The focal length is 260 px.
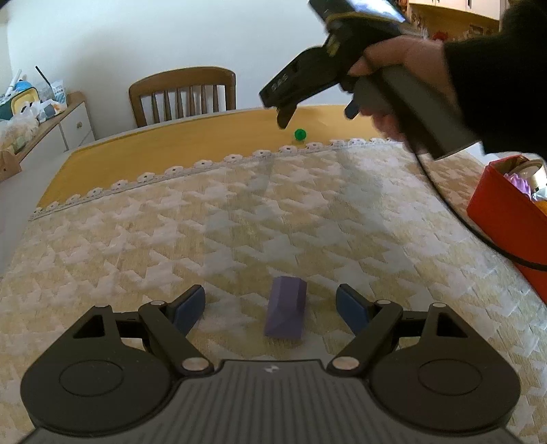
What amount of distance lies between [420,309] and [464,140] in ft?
0.371

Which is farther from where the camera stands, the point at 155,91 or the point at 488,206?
the point at 155,91

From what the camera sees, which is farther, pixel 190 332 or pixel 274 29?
pixel 274 29

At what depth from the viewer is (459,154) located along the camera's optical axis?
0.335 metres

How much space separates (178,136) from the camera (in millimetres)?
347

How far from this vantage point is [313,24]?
2.827 feet

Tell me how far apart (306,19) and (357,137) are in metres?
0.929

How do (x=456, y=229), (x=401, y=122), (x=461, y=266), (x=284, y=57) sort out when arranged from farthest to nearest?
(x=284, y=57)
(x=456, y=229)
(x=461, y=266)
(x=401, y=122)

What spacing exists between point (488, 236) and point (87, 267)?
385mm

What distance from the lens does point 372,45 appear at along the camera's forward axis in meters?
0.113

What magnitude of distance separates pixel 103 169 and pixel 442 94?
14.58 inches

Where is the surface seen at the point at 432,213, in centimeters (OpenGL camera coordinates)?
(16.3, 1.4, -22.1)

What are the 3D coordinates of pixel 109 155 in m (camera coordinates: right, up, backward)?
(-0.243, 0.109, -0.320)

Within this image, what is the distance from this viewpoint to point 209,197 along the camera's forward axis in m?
0.236

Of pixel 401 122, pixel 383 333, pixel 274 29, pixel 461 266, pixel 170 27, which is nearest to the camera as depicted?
pixel 383 333

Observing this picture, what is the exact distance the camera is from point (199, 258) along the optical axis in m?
0.184

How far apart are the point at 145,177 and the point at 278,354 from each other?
9.31 inches

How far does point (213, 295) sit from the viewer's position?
161 millimetres

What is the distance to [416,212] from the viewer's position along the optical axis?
8.74 inches

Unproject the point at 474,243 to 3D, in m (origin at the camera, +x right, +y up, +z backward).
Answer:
(0.198, -0.015, -0.191)

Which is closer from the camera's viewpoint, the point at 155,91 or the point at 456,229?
the point at 456,229

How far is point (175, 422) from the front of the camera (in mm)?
38

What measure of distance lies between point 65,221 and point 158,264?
0.150 meters
